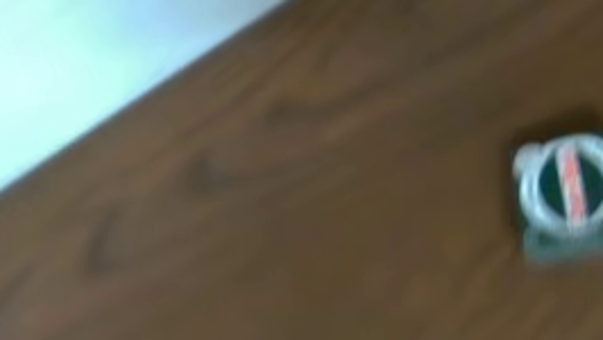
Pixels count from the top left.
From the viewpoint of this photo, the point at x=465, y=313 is 44 cm away.
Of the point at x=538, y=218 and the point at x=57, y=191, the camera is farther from the point at x=57, y=191.
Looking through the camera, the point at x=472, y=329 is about 44 cm away.
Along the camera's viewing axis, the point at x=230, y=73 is 53 cm out.
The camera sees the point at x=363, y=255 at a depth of 47 cm.
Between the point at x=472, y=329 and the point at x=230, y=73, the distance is 24 cm.
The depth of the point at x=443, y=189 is 47 cm.
